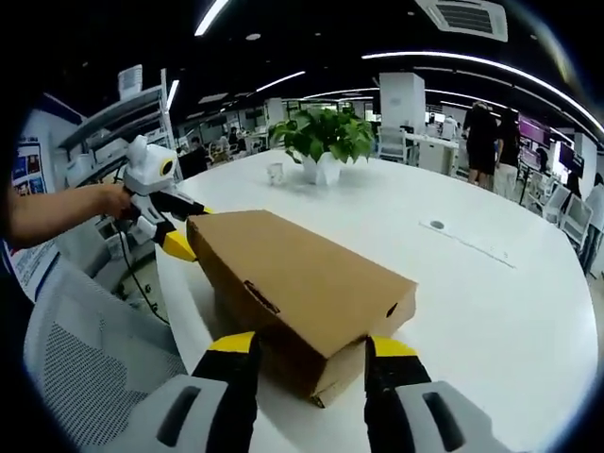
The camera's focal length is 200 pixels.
distance from camera to the plant at <321, 142>	574 mm
distance from camera to the point at <418, 276>	317 mm
distance from camera to the box at <302, 273>	145 mm
distance from camera to the point at <391, 260>	362 mm
distance from camera to the point at <328, 186>	725 mm
distance from camera to the point at <248, 119>	5484 mm
camera range to the point at <213, 274>	172 mm
